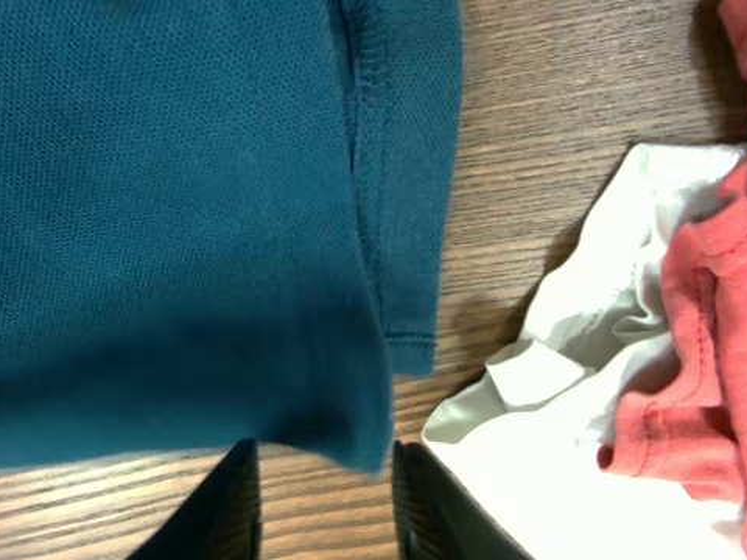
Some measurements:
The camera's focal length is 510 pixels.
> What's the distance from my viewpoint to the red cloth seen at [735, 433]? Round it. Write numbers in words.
Fourteen centimetres
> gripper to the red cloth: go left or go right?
Right
